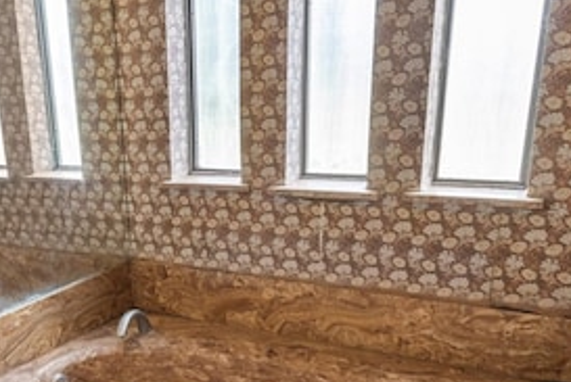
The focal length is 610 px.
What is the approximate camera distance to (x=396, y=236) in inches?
83.2

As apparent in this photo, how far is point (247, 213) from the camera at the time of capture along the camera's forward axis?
2.32 meters

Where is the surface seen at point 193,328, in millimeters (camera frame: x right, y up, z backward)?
(-366, -550, -2376)

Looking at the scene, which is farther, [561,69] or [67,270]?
[67,270]

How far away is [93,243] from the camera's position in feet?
8.22

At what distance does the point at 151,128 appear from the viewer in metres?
2.44

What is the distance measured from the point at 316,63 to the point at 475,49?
1.63 ft

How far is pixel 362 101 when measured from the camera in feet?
7.42

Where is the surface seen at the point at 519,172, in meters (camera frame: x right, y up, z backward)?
(0.70, 0.04, -2.11)

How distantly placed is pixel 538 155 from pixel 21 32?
178 cm

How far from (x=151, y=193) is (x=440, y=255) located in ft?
3.68

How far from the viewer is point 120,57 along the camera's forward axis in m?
2.45

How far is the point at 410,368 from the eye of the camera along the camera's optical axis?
2056 millimetres

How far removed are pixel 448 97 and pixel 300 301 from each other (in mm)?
829

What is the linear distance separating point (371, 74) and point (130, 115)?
0.94 meters

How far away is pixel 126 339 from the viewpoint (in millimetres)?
2241

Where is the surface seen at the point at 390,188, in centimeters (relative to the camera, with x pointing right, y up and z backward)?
(32, -1, -210)

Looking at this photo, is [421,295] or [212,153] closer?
[421,295]

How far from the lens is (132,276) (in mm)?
2562

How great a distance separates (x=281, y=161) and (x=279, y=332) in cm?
64
